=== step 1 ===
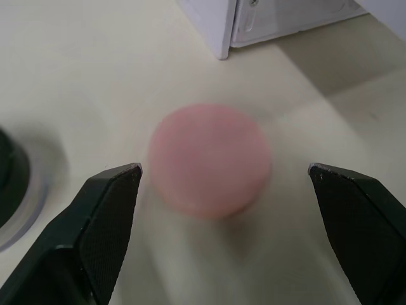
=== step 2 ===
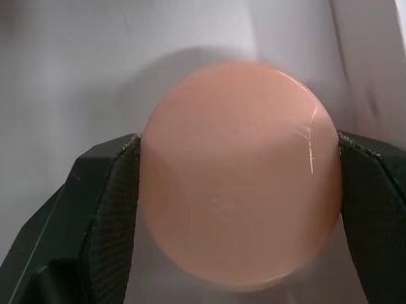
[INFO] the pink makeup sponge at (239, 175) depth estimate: 9cm
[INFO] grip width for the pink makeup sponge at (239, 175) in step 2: 5cm
